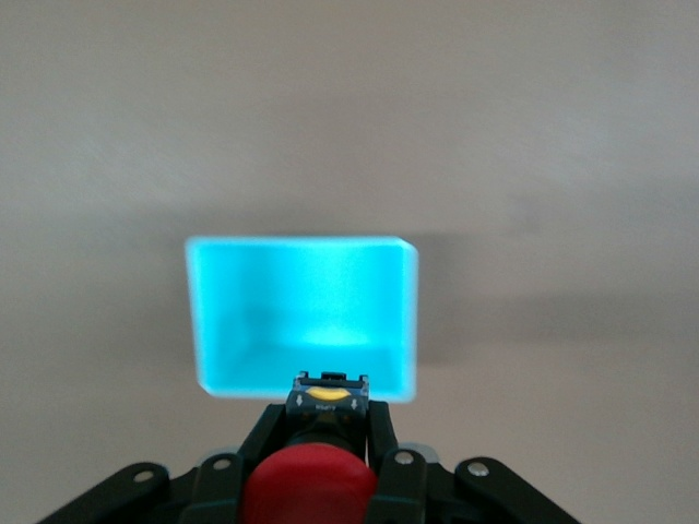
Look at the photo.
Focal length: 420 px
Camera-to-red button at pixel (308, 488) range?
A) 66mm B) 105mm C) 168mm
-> B)
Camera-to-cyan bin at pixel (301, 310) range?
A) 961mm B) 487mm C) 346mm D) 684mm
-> C)
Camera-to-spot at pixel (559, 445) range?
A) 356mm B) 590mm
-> A)
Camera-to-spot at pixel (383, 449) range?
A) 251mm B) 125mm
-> B)
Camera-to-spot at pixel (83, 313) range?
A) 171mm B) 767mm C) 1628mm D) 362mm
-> D)
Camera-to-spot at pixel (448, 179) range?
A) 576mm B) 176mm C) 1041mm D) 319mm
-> D)
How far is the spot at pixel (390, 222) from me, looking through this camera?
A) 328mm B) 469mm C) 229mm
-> A)
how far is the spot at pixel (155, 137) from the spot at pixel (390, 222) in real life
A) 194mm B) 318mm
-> A)
